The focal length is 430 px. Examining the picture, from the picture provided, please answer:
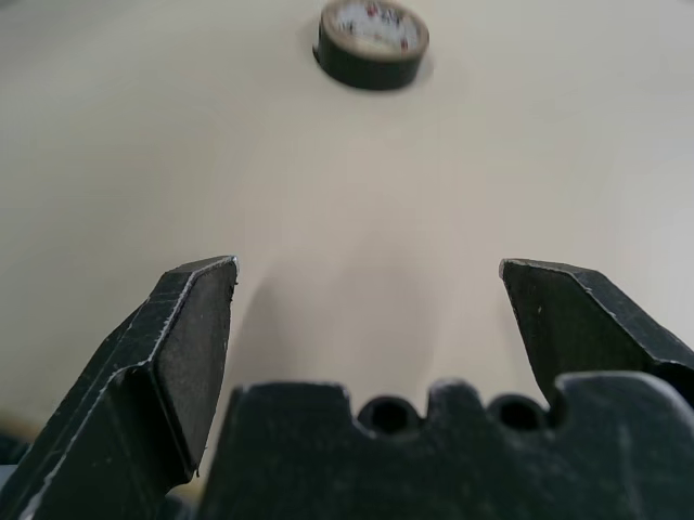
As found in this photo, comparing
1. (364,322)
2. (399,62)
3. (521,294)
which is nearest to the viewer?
(521,294)

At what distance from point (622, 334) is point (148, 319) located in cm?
7.2

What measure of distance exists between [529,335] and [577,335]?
0.062 feet

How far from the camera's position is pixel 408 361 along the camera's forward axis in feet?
0.38

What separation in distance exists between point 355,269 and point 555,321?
0.203ft

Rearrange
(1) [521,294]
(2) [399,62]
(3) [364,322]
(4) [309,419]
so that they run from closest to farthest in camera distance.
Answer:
(4) [309,419] → (1) [521,294] → (3) [364,322] → (2) [399,62]

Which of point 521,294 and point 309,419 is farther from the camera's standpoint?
point 521,294

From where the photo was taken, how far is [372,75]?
18.8 centimetres

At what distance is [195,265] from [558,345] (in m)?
0.07

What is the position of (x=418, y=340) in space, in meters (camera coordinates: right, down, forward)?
(0.022, 0.023, 0.119)

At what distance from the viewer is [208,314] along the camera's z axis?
8.1 cm

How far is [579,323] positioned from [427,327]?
5.1cm

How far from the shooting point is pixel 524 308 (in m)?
0.10

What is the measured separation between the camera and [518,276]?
9.7 centimetres

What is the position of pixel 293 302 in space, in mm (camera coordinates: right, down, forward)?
(-13, 13, 123)

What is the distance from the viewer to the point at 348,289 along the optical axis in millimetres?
127

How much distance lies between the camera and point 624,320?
6.6 centimetres

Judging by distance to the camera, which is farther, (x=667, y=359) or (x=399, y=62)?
(x=399, y=62)

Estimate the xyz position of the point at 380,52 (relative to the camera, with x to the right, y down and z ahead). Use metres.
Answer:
(0.017, -0.089, 0.184)

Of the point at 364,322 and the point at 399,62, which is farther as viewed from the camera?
the point at 399,62

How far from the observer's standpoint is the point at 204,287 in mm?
80

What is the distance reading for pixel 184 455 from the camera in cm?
6.6
